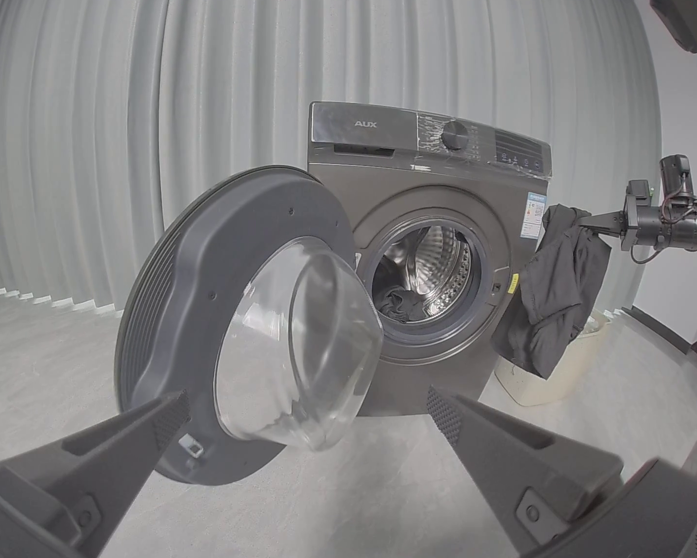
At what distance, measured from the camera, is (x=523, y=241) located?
598 mm

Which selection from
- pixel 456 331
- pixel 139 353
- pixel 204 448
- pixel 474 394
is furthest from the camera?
pixel 474 394

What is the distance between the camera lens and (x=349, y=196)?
0.51 meters

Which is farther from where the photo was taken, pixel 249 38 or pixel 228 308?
pixel 249 38

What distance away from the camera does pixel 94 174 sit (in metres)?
0.74

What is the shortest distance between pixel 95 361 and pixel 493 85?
2.13 metres

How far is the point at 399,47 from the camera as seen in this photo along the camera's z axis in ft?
2.63

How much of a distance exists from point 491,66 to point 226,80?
3.812 feet

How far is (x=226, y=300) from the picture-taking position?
0.681 feet

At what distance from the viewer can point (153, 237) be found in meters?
0.90

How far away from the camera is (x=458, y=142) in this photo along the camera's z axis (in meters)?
0.47

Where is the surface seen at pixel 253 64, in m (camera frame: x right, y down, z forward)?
(-0.332, -0.828, 0.735)

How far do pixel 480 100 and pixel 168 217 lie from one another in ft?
4.85

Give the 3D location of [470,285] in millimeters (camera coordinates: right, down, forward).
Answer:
(334, 19, 674)

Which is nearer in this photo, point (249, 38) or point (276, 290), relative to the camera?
point (276, 290)

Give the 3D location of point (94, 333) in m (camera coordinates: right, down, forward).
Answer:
(-1.203, 0.288, 0.838)

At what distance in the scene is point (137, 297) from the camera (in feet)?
0.51

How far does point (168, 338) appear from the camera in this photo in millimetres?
167

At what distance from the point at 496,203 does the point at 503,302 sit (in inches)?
10.80

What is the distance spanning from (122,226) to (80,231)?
290mm

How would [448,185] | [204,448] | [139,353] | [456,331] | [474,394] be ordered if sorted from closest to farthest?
1. [139,353]
2. [204,448]
3. [448,185]
4. [456,331]
5. [474,394]

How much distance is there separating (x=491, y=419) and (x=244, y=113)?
3.648ft

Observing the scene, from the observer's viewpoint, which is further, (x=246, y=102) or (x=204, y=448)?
(x=246, y=102)
